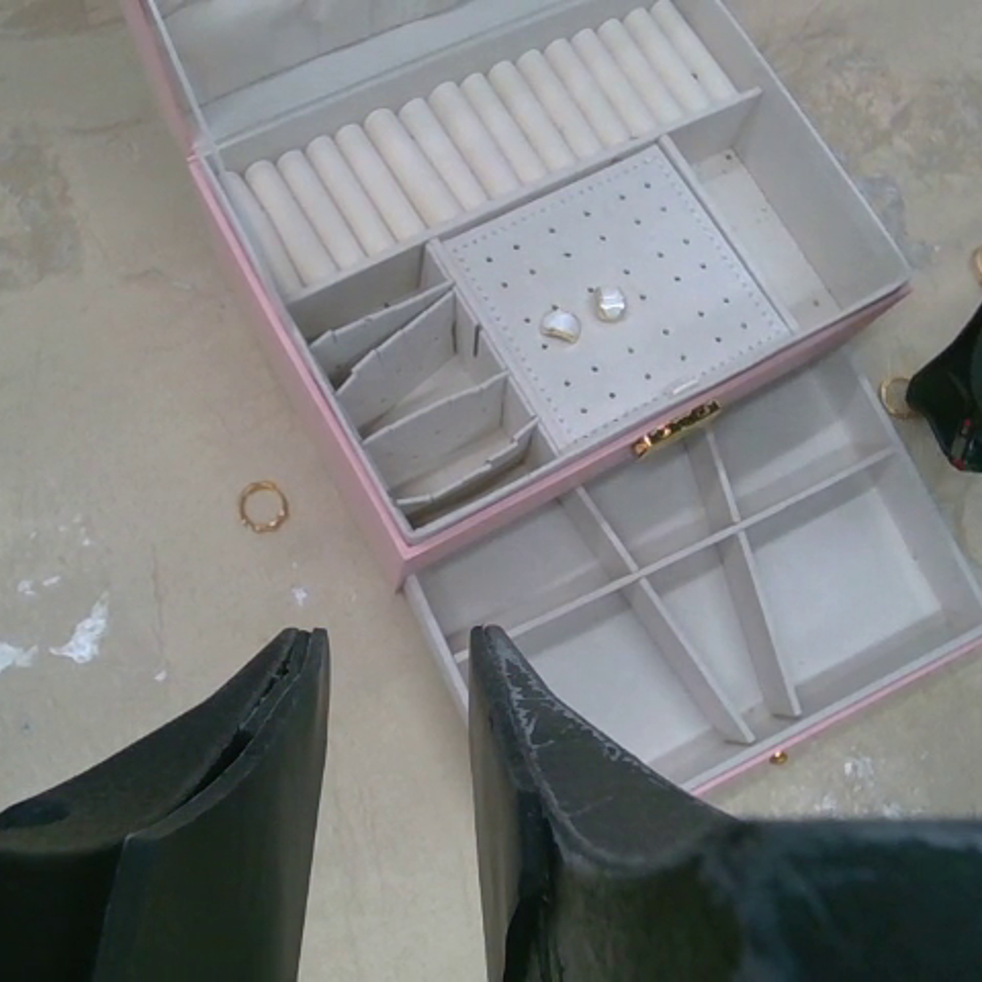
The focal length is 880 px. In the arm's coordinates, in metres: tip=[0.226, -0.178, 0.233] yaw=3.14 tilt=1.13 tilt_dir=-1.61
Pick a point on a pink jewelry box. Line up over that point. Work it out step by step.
Pink jewelry box: pixel (475, 164)
Spot straight below the gripper: (375, 718)
Gap right in the picture ≈ 0.033 m
Gap up in the picture ≈ 0.210 m
Picture right, in the arm's axes = (cos(yaw), sin(yaw)) = (cos(3.14), sin(3.14)) = (-1.000, 0.002)
Picture up, in the arm's axes = (-sin(yaw), cos(yaw)) = (-0.002, -1.000)
Move = gap right × picture right + gap up × picture up = 0.033 × (-1.000, 0.002) + 0.210 × (-0.002, -1.000) = (-0.033, -0.210) m
Goal = tip + move = (0.226, -0.178) + (-0.033, -0.210) = (0.193, -0.388) m
Distance to move = √((-0.033)² + (-0.210)²) = 0.213 m
Already lined up (within 0.02 m)? 0.213 ≥ 0.02, so no
